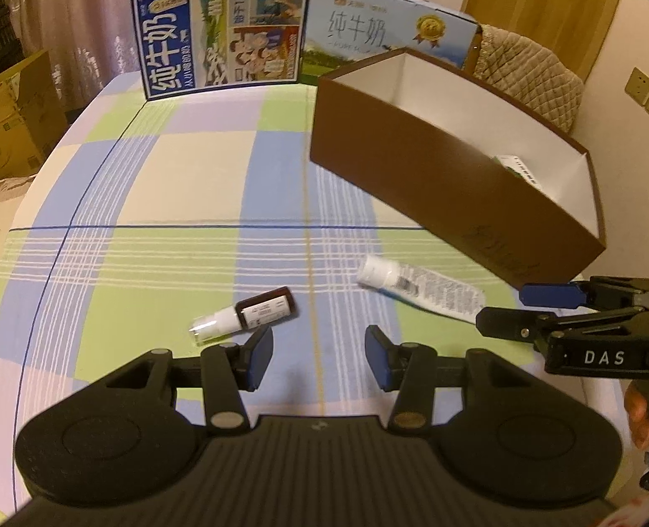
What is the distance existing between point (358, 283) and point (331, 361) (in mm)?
79

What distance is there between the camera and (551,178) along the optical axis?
395 millimetres

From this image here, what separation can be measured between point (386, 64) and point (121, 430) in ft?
1.607

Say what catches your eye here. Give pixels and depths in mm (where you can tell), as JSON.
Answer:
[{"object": "quilted chair", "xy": [531, 83], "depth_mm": 540}, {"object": "small brown bottle", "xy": [247, 319], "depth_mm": 234}, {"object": "green packet", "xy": [518, 169]}, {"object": "brown box", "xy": [432, 187], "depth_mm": 296}, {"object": "checked tablecloth", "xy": [193, 190], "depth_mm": 327}]

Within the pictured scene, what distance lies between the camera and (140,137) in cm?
37.3

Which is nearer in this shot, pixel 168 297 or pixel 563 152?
pixel 168 297

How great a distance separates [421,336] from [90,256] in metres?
0.341

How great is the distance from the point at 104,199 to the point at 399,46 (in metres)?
0.487

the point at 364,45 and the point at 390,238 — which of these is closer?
the point at 390,238

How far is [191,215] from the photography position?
30.8 centimetres

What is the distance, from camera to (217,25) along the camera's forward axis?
0.358 metres

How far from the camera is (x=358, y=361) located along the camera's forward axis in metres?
0.247

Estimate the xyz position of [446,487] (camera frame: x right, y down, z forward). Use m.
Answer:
(0.021, 0.039, 0.041)

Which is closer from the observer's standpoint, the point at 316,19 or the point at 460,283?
the point at 460,283

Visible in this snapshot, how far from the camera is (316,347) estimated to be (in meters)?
0.250

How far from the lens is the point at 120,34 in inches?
35.83

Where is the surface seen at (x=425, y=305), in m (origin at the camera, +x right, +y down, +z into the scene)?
(0.092, 0.039, 0.273)

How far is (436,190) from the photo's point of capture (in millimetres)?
296
